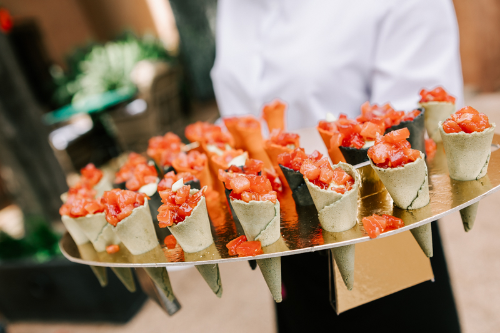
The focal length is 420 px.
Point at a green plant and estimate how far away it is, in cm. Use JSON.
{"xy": [105, 67], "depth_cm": 167.4}
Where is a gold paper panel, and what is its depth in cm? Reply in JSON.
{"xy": [382, 270], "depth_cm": 27.4}
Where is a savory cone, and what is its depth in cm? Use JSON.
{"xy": [336, 203], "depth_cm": 22.7}
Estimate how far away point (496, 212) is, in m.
0.790
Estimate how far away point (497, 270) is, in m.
0.667
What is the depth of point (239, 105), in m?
0.537
